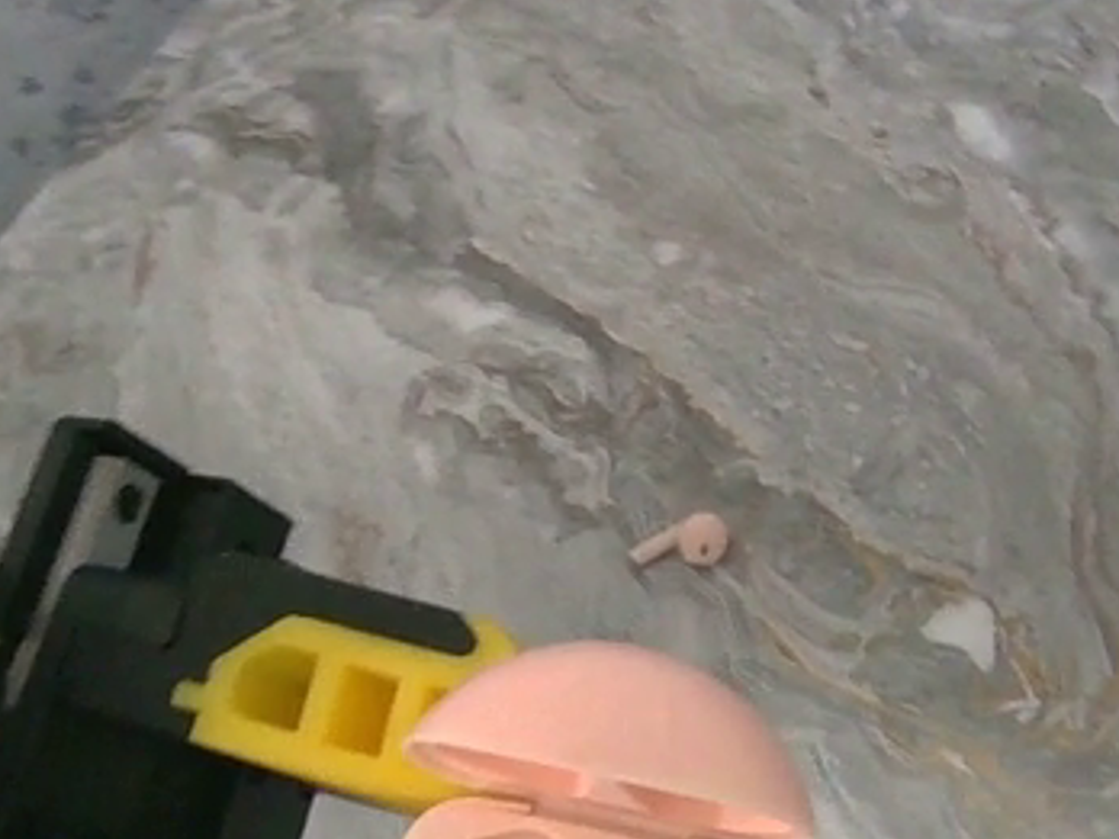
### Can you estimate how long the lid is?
3.9 cm

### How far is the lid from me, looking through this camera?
13.5 cm

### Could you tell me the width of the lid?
1.8 cm

